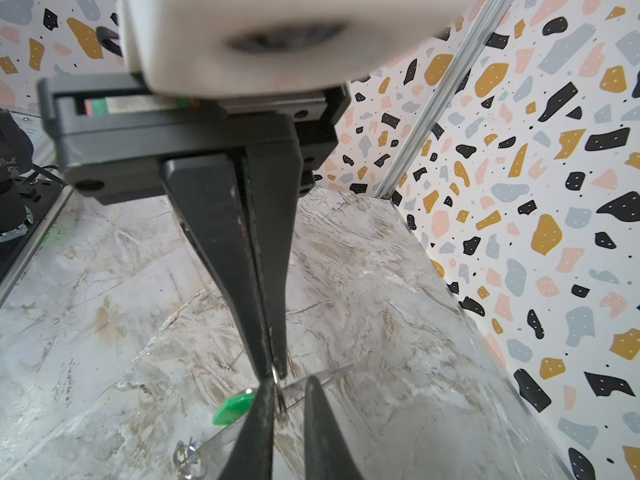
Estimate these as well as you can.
### Say the depth of point 470,51. Measure in mm.
625 mm.

### Say the depth of point 587,231. Measure in mm.
454 mm.

### Say the depth of point 203,139. Measure in mm.
78 mm.

### Say the depth of point 45,437. Measure in mm.
213 mm.

### Say the depth of point 185,372. Measure in mm.
294 mm.

### Say the depth of point 219,167. Measure in mm.
79 mm.

### What's the distance to point 6,21 from the camera position? Measure in mm.
396 mm.

